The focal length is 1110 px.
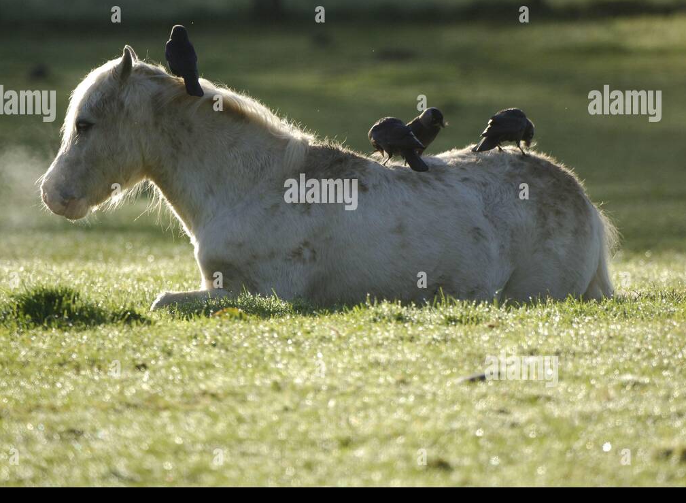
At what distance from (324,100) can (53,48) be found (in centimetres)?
1471

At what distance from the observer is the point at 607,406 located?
658 cm

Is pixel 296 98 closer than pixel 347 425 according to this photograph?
No

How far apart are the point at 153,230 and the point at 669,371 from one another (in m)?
15.4

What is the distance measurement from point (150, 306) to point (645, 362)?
4.28 metres

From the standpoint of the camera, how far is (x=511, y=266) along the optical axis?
1040cm

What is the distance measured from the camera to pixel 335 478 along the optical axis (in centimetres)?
554

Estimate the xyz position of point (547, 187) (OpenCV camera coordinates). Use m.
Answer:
(1.97, -0.62, 10.69)

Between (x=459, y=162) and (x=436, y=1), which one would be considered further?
(x=436, y=1)

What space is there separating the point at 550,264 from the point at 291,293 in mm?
2546

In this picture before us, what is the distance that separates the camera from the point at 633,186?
25.9 meters

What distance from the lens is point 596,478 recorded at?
18.3 ft

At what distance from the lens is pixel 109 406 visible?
6.64 meters

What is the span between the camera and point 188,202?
1004 centimetres

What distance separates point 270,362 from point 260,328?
3.03 ft

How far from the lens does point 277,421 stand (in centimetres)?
631

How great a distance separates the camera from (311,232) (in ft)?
31.8

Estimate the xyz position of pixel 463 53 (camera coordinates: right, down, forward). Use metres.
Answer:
(5.06, -8.32, 46.42)

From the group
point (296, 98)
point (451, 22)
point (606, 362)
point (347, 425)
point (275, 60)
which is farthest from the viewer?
point (451, 22)

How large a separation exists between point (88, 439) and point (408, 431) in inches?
69.9

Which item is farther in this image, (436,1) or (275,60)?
(436,1)

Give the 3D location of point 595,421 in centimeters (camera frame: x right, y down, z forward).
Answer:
(143, 96, 632)

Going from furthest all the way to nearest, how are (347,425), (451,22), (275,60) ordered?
(451,22), (275,60), (347,425)
